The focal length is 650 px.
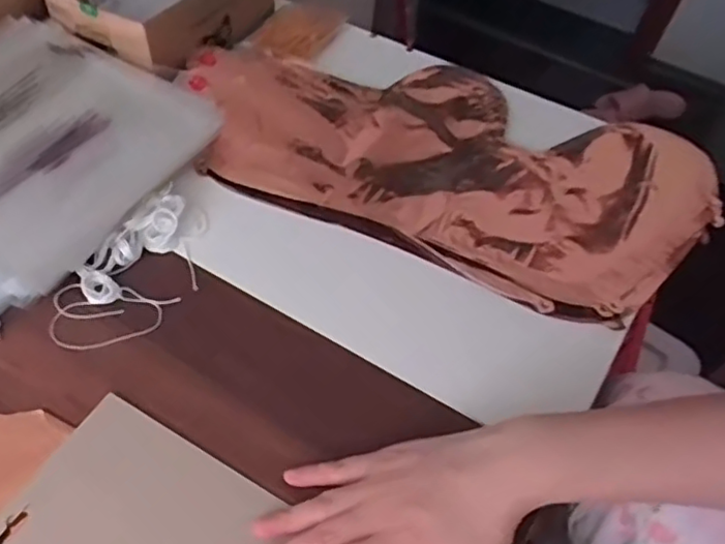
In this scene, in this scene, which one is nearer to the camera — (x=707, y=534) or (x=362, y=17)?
(x=707, y=534)

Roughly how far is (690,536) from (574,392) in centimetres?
12.3

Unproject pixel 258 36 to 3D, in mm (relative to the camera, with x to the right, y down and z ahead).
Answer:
(-105, -228, 657)

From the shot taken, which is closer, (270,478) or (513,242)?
(270,478)

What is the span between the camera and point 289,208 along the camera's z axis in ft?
1.734

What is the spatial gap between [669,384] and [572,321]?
0.074 m

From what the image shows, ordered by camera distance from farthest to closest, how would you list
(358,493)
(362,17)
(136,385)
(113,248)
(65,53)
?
(362,17), (65,53), (113,248), (136,385), (358,493)

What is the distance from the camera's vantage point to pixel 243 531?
36.0cm

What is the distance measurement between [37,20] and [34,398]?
0.375 metres

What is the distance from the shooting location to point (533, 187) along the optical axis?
1.912 ft

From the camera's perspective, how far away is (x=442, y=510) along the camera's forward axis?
34.2cm

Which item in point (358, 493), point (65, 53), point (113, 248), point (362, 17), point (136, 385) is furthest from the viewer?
point (362, 17)

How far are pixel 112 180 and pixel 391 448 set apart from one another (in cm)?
29.9

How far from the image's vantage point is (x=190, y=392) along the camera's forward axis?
41.2cm

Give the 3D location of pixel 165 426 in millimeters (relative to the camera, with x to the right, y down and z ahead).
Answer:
(-125, 99, 393)

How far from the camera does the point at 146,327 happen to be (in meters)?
0.443

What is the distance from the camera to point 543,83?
2.502m

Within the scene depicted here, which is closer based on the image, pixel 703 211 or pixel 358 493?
pixel 358 493

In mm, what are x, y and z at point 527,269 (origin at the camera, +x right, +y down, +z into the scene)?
(122, 0, 510)

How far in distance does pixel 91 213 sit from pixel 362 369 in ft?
0.775

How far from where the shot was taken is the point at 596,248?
1.743 ft

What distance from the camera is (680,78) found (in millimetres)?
2343

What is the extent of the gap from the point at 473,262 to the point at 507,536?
0.721 ft
